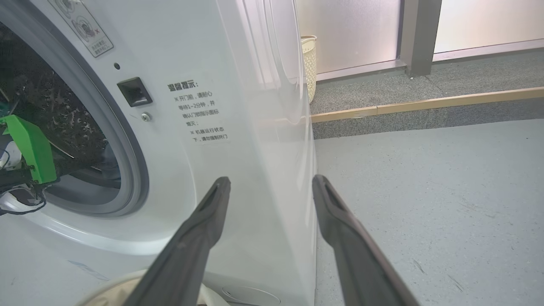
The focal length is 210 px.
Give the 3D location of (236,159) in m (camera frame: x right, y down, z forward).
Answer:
(-0.028, 0.005, 0.176)

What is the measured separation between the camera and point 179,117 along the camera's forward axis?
0.525 ft

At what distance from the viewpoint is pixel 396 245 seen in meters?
0.497

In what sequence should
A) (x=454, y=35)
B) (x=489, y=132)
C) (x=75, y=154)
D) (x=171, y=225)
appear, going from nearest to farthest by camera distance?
1. (x=171, y=225)
2. (x=75, y=154)
3. (x=489, y=132)
4. (x=454, y=35)

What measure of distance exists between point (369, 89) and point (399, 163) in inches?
15.32

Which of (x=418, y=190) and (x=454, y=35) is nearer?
(x=418, y=190)

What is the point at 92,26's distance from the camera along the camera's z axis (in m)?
0.147

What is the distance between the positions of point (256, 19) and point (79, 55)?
0.147 meters

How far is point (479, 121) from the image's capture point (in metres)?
0.747

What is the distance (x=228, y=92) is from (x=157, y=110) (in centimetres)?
8.1

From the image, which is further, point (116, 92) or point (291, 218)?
point (291, 218)

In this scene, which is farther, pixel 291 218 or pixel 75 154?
pixel 75 154

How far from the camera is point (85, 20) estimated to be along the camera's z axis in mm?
145

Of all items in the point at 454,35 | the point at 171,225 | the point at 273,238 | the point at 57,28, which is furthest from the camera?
the point at 454,35

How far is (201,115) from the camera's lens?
156 millimetres

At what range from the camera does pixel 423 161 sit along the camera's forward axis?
0.686 m

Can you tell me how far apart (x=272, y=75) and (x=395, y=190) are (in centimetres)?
58.7

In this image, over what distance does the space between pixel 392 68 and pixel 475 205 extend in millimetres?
695

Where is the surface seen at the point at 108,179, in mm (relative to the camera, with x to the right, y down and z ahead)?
(-299, 49, 384)

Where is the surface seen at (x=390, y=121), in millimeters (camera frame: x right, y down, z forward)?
(478, -124, 820)

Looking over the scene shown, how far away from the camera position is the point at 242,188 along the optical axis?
19.7 cm

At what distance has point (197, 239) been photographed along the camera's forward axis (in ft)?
0.236

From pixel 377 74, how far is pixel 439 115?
1.127 ft
